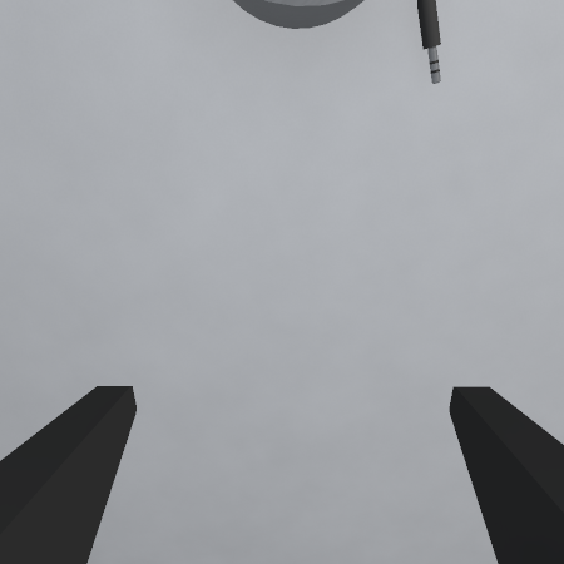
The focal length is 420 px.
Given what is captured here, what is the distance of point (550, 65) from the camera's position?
0.557ft

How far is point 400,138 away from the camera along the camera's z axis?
0.185 m

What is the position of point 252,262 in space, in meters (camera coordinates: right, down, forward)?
(-0.015, -0.011, 0.215)

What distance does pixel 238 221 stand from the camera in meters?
0.204

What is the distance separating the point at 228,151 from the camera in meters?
0.188

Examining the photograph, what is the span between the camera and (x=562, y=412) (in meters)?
0.261

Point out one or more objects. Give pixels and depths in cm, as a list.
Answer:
- plug (429, 26): 15.8 cm

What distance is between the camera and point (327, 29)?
0.165 meters

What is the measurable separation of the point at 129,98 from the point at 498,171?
169mm

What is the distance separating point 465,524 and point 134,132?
1.113 feet

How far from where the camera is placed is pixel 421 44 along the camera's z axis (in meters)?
0.167

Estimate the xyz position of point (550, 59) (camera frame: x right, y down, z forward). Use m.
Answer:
(0.112, -0.093, 0.169)

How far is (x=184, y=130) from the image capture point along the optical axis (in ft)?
0.605

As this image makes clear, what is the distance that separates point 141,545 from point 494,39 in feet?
1.276
